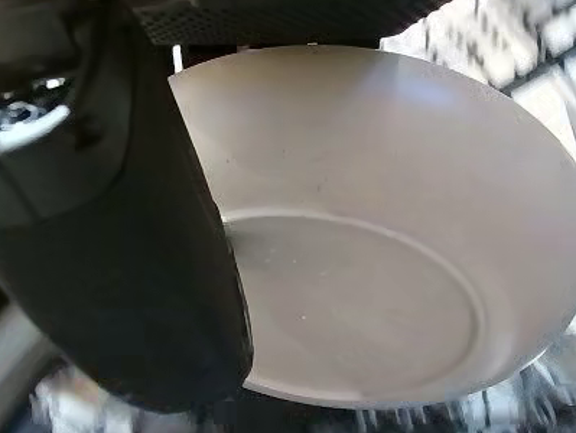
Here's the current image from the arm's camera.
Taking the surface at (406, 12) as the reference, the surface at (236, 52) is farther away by 2.9 cm.
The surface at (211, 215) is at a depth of 7.9 cm.
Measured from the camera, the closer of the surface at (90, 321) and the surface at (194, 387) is the surface at (90, 321).
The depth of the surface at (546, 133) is 10.8 cm.
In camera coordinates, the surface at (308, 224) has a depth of 10.0 cm.
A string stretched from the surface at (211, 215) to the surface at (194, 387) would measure 4.2 cm.
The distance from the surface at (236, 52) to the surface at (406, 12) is 4.1 cm.
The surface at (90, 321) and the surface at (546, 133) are 10.6 cm apart.
